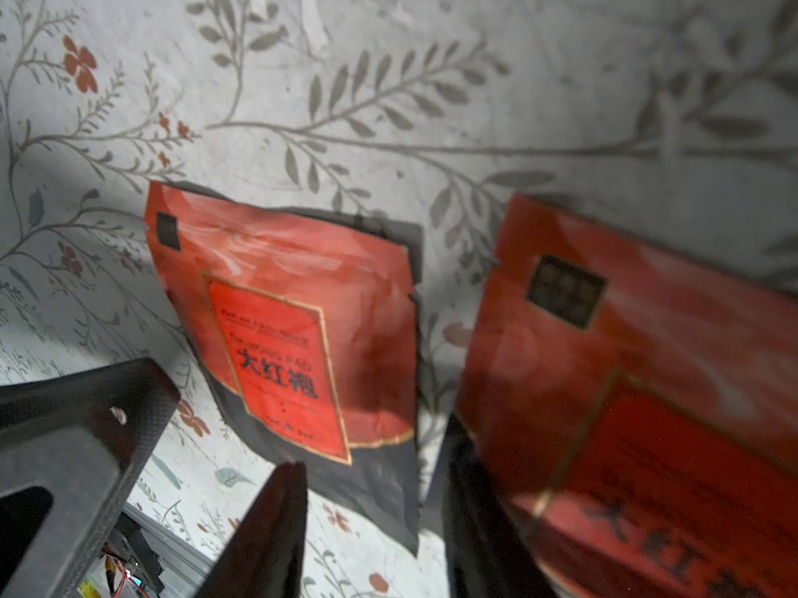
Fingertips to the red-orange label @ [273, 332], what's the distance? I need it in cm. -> 4.1 cm.
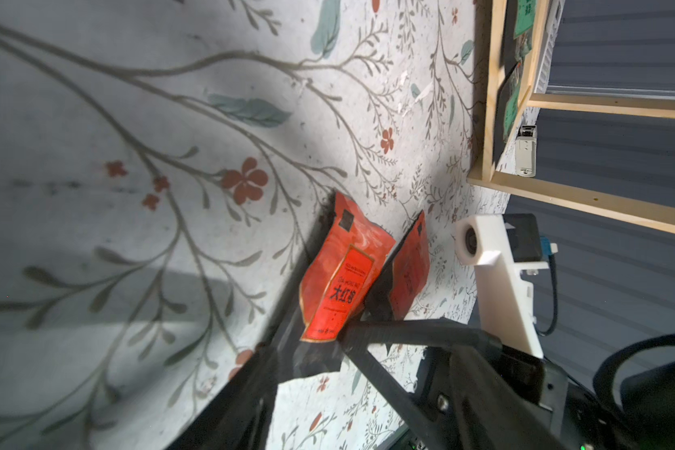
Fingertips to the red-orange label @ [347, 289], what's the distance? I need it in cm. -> 5.4 cm.
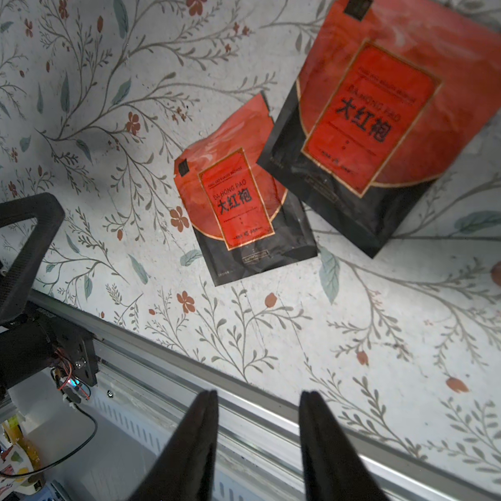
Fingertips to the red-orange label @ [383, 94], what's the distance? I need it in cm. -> 12.5 cm.
